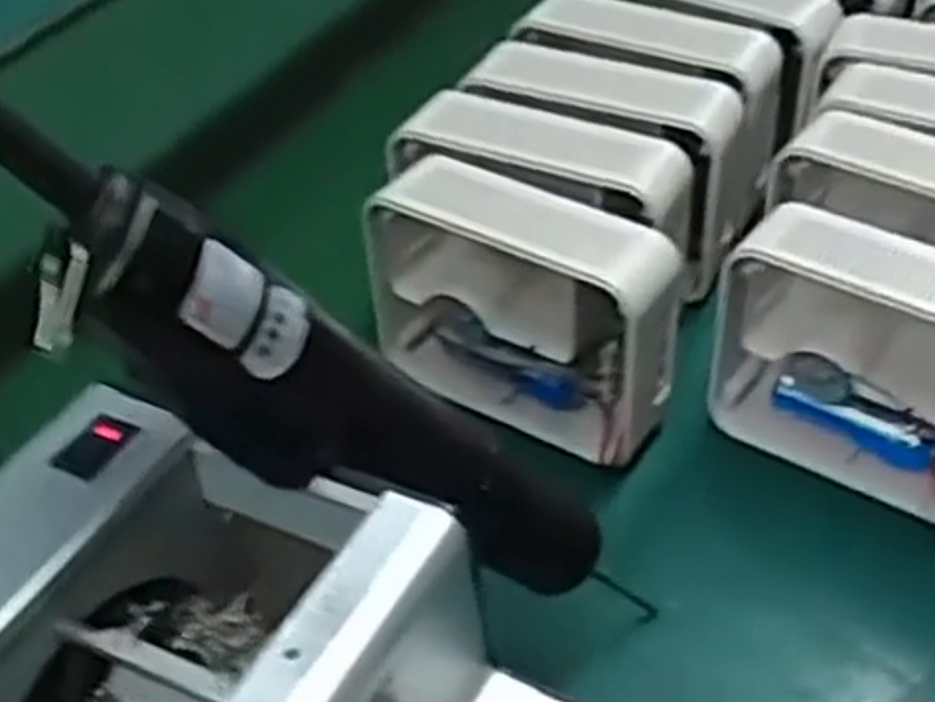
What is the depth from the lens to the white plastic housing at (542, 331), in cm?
50.6
